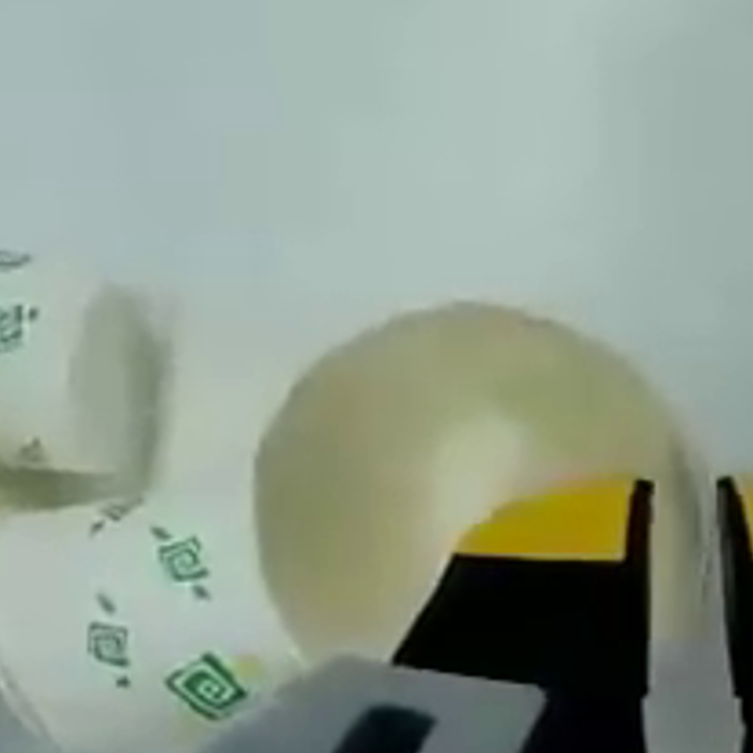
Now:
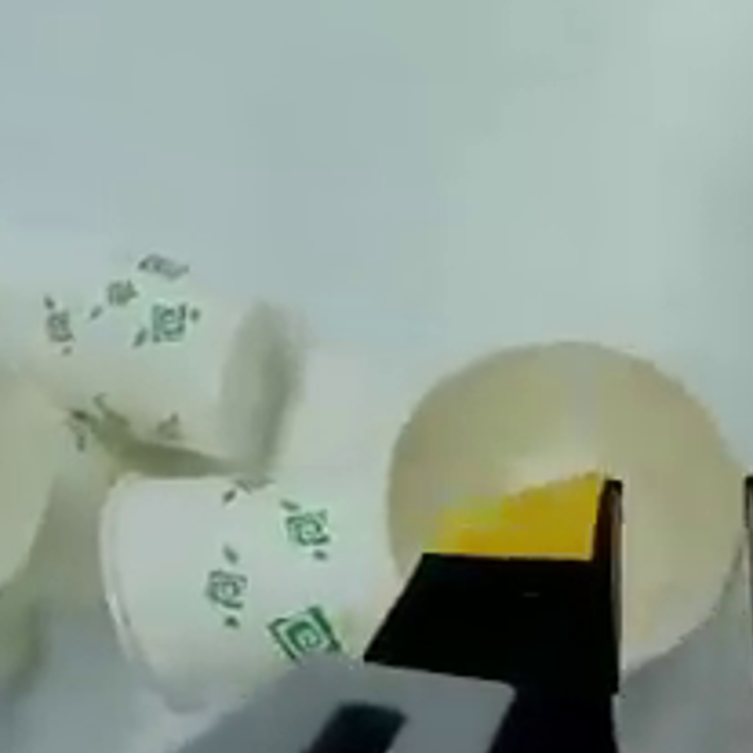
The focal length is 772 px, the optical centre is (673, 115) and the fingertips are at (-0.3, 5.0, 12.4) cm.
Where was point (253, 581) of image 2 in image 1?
[135, 631]
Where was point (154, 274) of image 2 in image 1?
out of view
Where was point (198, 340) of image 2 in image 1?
[38, 344]
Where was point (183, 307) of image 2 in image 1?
[19, 307]
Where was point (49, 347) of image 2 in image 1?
out of view
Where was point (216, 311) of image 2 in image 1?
[55, 306]
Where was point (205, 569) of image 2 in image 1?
[83, 621]
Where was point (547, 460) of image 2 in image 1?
[456, 447]
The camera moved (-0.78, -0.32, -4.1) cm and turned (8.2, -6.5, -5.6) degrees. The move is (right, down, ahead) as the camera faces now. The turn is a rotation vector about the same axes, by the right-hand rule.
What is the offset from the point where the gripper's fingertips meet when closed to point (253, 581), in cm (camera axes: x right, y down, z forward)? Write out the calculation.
In image 1: (135, 631)
Lens distortion: too large to triangulate
Depth ≈ 13.8 cm
Right of the camera ≈ -9.9 cm
Down from the camera ≈ 11.0 cm
Offset = (right, down, depth) - fingertips = (-9.9, 11.0, 13.8) - (-0.3, 5.0, 12.4) = (-9.6, 6.0, 1.4) cm
If I closed now, would that point be between the fingertips? no
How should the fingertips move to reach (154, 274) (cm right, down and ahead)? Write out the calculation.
In image 1: out of view, so can't triangulate
Depth ≈ 19.1 cm
Right of the camera ≈ -15.6 cm
Down from the camera ≈ 4.8 cm
Offset = (right, down, depth) - fingertips = (-15.6, 4.8, 19.1) - (-0.3, 5.0, 12.4) = (-15.3, -0.2, 6.7) cm
If I closed now, would that point be between the fingertips? no
